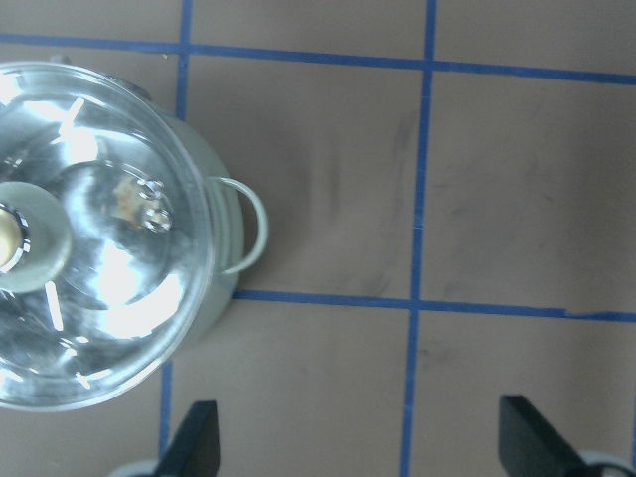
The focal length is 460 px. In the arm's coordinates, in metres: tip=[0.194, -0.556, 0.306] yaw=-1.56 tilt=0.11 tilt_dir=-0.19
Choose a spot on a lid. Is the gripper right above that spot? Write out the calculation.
Lid: at (106, 248)
Going straight down, the gripper lands at: (327, 301)
Gap right in the picture ≈ -0.188 m
Gap up in the picture ≈ 0.058 m
Picture right, in the arm's axes = (cos(yaw), sin(yaw)) = (cos(-1.56), sin(-1.56)) = (0.011, -1.000)
Picture up, in the arm's axes = (-sin(yaw), cos(yaw)) = (1.000, 0.011)
Move = gap right × picture right + gap up × picture up = -0.188 × (0.011, -1.000) + 0.058 × (1.000, 0.011) = (0.056, 0.189) m
Goal = tip + move = (0.194, -0.556) + (0.056, 0.189) = (0.250, -0.367) m
Length of the move = √(0.056² + 0.189²) = 0.197 m
Lined up (within 0.02 m)? 0.197 ≥ 0.02, so no
